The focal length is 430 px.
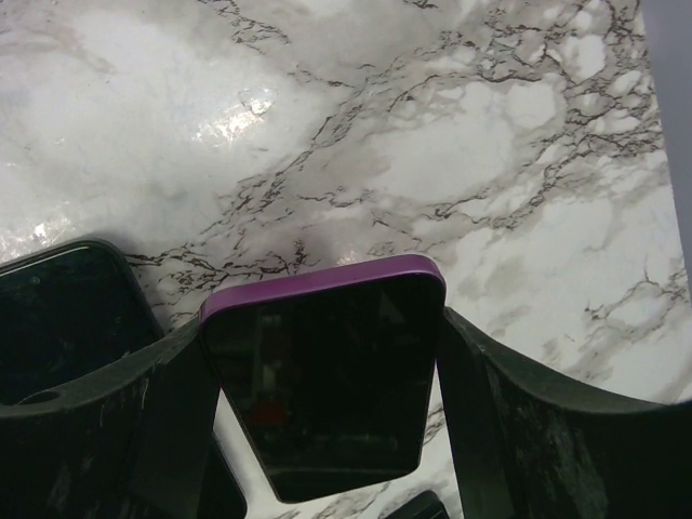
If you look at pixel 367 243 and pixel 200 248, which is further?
pixel 367 243

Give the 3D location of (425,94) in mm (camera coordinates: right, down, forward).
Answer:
(35, -77, 196)

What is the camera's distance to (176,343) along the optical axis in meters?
0.109

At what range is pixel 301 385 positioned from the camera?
0.135 meters

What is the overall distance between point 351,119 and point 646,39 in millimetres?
185

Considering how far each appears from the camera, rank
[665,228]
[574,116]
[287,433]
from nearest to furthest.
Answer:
[287,433], [574,116], [665,228]

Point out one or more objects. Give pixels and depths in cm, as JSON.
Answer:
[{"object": "dark-screened phone", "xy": [324, 378], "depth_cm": 13.4}]

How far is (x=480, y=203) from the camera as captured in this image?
21.8 cm

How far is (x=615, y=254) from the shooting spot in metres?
0.262

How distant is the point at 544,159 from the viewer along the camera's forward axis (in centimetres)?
22.8

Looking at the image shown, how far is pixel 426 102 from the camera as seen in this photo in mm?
197

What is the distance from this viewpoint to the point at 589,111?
23.2 cm

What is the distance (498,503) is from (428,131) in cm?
16.0

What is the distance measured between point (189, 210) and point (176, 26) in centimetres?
6.8

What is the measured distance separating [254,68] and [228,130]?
0.026 metres

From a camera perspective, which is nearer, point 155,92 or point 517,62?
point 155,92

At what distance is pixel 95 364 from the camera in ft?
0.525

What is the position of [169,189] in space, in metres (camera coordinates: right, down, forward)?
(-0.070, -0.028, 0.165)
